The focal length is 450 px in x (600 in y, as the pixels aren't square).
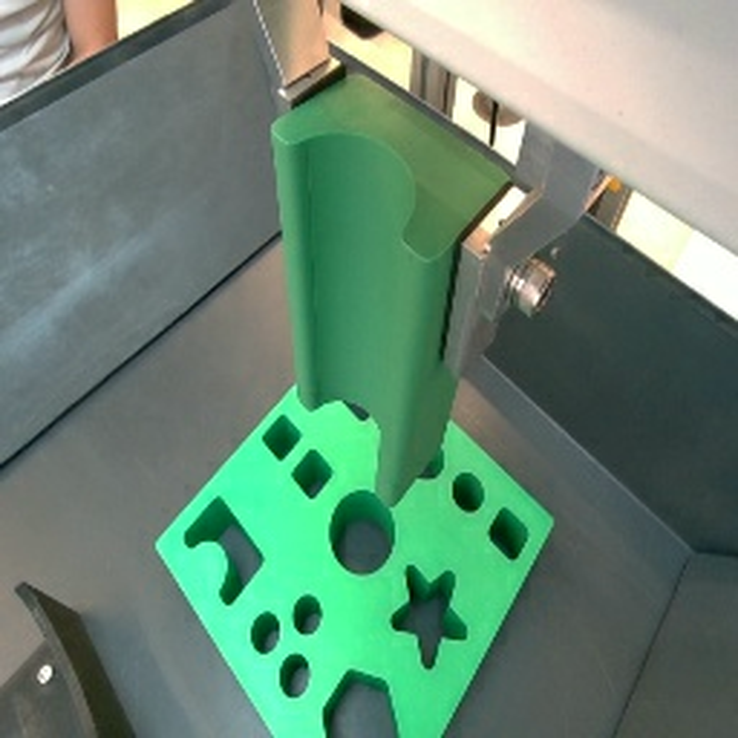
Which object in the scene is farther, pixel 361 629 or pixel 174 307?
pixel 174 307

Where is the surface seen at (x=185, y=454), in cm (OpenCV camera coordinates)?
(-17.7, 6.5, 45.4)

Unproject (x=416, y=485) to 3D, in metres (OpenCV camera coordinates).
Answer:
(0.047, 0.075, 0.382)

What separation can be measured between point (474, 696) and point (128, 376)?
16.57 inches

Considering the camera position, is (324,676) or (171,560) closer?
(324,676)

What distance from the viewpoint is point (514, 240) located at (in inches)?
4.25

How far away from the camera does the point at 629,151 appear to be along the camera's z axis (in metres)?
0.067

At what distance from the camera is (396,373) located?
0.442ft

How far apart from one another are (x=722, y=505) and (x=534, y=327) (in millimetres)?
184

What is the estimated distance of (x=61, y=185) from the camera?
1.516 ft

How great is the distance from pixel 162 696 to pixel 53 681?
89 mm

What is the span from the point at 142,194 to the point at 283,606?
37.6 cm

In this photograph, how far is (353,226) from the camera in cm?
14.6

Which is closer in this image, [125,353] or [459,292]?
[459,292]

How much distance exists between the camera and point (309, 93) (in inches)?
5.45

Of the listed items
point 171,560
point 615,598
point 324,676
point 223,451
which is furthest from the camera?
point 223,451

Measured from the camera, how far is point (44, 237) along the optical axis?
1.511 feet

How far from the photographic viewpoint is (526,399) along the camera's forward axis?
47.6 centimetres

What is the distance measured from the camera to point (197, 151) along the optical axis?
528mm

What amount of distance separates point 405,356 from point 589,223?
286 millimetres

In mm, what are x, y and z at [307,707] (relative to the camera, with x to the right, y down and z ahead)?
(-38, 178, 313)

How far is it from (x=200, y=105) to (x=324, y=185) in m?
0.456

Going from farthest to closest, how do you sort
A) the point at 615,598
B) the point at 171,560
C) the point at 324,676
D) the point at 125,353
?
the point at 125,353
the point at 615,598
the point at 171,560
the point at 324,676
